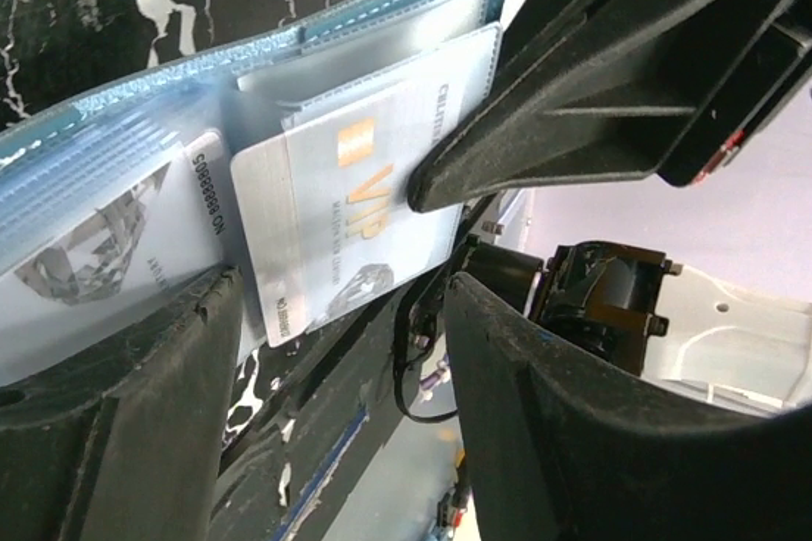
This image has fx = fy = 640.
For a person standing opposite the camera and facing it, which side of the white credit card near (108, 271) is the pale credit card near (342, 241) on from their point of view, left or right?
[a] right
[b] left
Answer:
b
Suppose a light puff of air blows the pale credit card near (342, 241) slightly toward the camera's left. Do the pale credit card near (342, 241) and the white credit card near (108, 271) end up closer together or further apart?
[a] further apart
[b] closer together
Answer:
b
